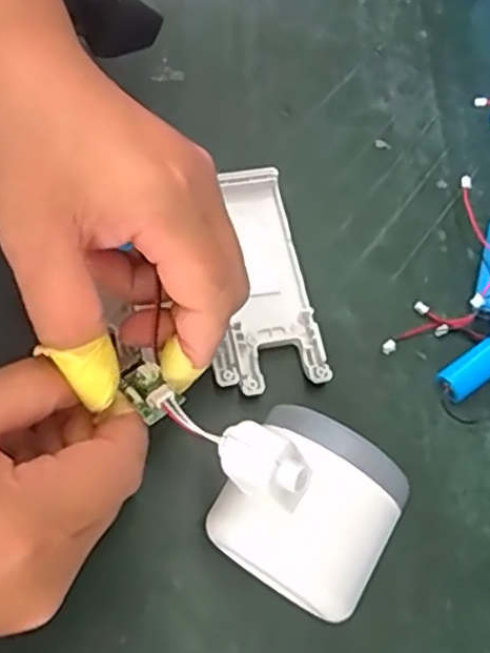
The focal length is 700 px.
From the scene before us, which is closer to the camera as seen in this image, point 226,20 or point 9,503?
point 9,503

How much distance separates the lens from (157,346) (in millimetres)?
259

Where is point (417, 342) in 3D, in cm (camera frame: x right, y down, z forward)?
(7.9, 0.6, 32.4)

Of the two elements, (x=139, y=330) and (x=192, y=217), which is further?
(x=139, y=330)

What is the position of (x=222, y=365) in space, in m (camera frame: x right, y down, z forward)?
(-0.010, 0.016, 0.301)

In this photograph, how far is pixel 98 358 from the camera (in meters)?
0.23

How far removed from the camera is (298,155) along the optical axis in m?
0.35

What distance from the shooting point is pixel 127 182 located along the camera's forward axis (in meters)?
0.21

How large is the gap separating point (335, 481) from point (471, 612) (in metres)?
0.10

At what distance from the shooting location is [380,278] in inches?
13.20

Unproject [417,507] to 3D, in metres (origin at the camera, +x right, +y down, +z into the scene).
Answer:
(0.071, 0.073, 0.303)

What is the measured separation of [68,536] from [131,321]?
7.7 cm

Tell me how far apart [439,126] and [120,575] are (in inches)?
10.45

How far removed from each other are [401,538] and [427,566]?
0.01m

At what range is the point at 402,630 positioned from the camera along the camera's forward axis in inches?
11.38

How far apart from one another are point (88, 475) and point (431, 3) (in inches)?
12.88

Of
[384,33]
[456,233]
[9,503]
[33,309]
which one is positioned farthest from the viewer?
[384,33]

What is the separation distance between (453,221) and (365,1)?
146 mm

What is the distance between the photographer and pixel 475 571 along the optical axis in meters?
0.30

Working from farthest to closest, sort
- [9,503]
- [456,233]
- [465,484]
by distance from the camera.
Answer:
[456,233] > [465,484] > [9,503]

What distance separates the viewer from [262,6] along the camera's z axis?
0.38 metres

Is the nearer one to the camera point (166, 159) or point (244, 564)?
point (166, 159)

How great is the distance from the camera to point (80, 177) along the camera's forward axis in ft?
0.70
